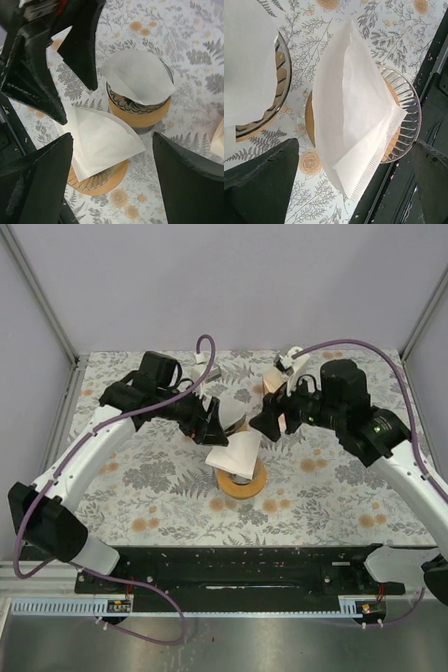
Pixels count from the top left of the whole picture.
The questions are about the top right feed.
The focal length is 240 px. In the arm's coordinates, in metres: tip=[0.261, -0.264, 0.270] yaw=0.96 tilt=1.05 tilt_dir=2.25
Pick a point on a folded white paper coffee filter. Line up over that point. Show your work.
Folded white paper coffee filter: pixel (353, 103)
Spot straight below the gripper: (334, 144)
Gap right in the picture ≈ 0.013 m
Gap up in the picture ≈ 0.031 m
Picture right, in the arm's axes = (cos(yaw), sin(yaw)) = (cos(0.96), sin(0.96)) = (0.574, 0.819)
Picture up, in the arm's axes = (-sin(yaw), cos(yaw)) = (-0.819, 0.574)
Move = gap right * picture right + gap up * picture up = 0.013 * (0.574, 0.819) + 0.031 * (-0.819, 0.574) = (-0.018, 0.028) m
Goal = tip + move = (0.261, -0.264) + (-0.018, 0.028) = (0.243, -0.236) m
Distance to move = sqrt((-0.018)^2 + 0.028^2) = 0.033 m
Lined up already (within 0.02 m)? 0.033 >= 0.02, so no
